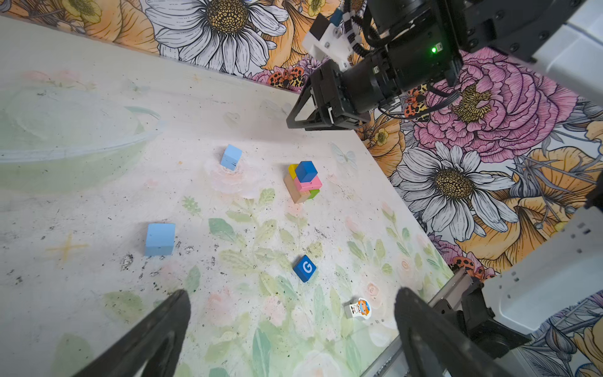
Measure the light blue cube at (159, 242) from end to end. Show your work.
Physical size ≈ 3.9 cm
Opposite edges: (159, 255), (160, 223)
Size in pixels = sqrt((160 - 159)^2 + (255 - 223)^2) = 32 px
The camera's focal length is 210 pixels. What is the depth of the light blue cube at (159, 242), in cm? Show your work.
Depth = focal length * physical size / size in pixels = 210 * 3.9 / 32 = 25.6 cm
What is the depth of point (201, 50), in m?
0.578
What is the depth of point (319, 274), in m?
0.387
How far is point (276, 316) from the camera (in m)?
0.310
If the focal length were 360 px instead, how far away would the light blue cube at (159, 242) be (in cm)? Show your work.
Depth = focal length * physical size / size in pixels = 360 * 3.9 / 32 = 43.9 cm
